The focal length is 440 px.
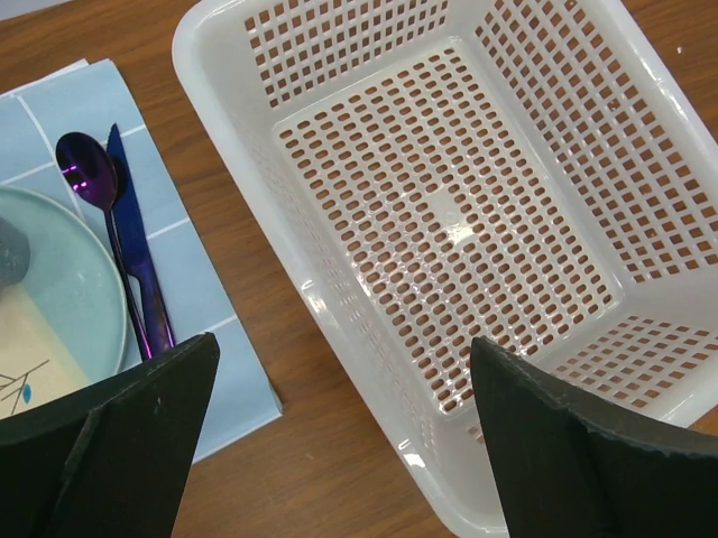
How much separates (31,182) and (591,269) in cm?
44.4

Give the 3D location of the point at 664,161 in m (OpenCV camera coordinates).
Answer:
(0.196, -0.073, 0.284)

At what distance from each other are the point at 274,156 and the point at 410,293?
0.498 ft

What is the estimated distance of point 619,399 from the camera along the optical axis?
268 mm

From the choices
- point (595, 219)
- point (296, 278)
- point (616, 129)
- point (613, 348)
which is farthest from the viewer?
point (595, 219)

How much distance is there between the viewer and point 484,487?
247mm

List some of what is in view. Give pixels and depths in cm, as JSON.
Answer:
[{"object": "pale green plate", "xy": [67, 280], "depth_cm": 30.9}, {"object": "blue placemat", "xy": [185, 224], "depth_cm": 33.1}, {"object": "purple spoon", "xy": [84, 168], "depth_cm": 31.0}, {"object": "knife", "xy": [136, 247], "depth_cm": 32.2}]

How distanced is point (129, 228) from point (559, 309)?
0.341 m

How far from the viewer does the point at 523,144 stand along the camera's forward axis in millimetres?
369

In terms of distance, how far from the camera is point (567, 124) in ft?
1.100

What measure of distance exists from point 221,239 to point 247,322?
0.067 m

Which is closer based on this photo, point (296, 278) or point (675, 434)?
point (675, 434)

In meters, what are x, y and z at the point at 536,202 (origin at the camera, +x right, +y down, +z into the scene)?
(0.142, -0.059, 0.363)

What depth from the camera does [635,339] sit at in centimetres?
31.7

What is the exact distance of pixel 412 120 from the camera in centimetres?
36.6

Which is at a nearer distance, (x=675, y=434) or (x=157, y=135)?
(x=675, y=434)

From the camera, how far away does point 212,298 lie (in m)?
0.326

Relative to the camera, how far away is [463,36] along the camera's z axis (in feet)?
1.215
